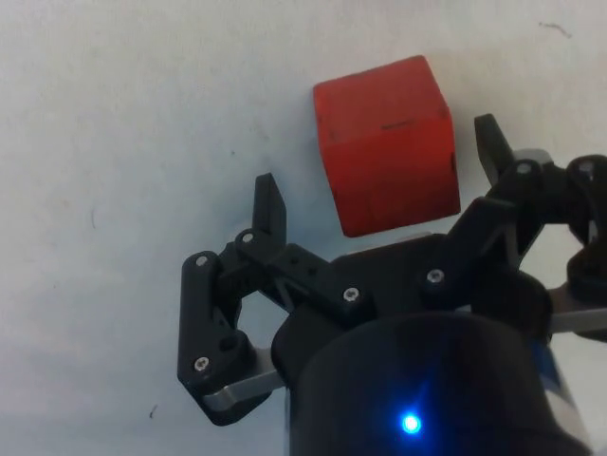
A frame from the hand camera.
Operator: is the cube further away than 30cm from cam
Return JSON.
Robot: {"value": false}
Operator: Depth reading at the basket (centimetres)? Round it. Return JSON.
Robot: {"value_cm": null}
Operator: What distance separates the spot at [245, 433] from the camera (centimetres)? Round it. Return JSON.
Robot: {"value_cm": 43}
